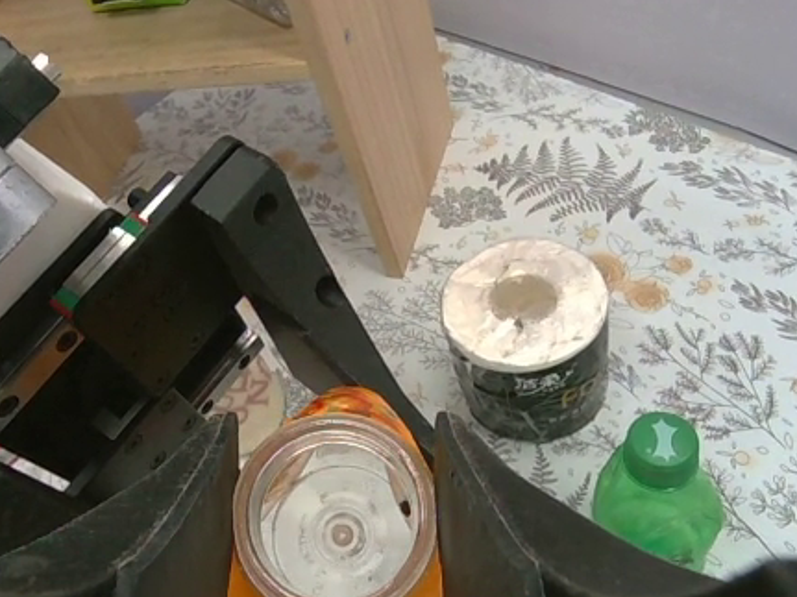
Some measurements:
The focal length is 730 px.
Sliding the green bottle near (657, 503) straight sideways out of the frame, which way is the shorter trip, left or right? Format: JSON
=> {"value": "right"}
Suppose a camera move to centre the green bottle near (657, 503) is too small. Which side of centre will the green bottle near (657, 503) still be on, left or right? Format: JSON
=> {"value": "right"}
